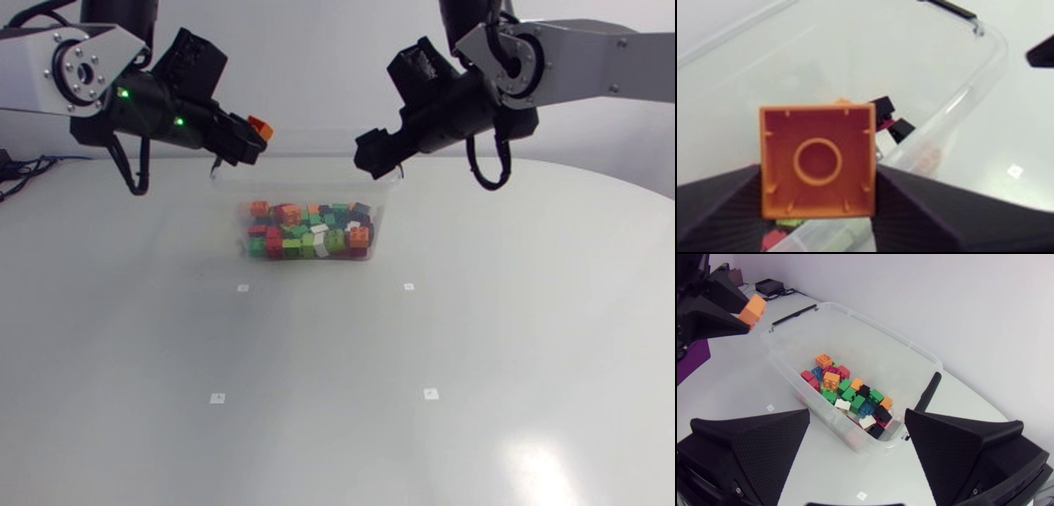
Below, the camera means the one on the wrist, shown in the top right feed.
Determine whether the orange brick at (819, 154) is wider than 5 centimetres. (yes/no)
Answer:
No
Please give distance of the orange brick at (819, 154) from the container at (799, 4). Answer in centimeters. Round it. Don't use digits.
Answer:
Twenty-five centimetres
